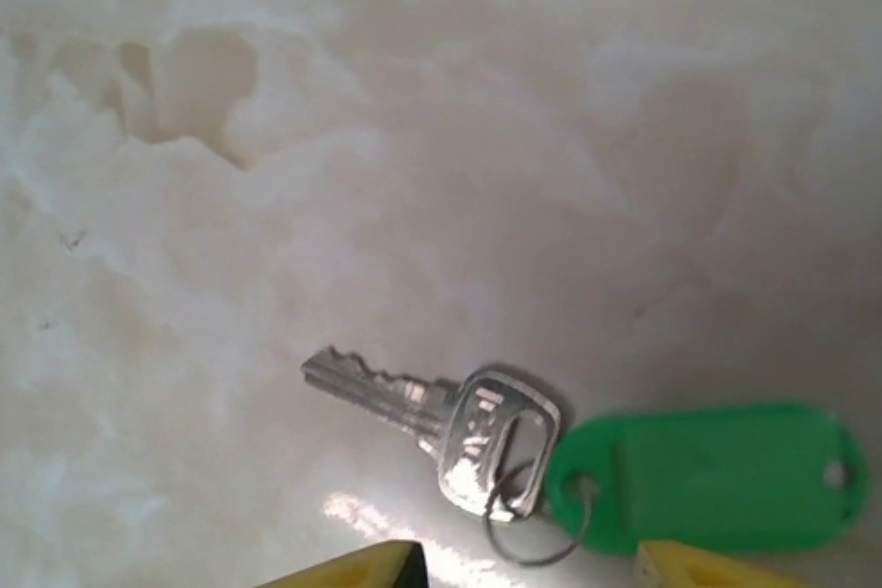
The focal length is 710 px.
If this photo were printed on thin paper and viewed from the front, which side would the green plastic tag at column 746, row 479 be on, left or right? Right
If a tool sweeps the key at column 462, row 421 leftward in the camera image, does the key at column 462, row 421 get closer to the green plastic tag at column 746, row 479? No
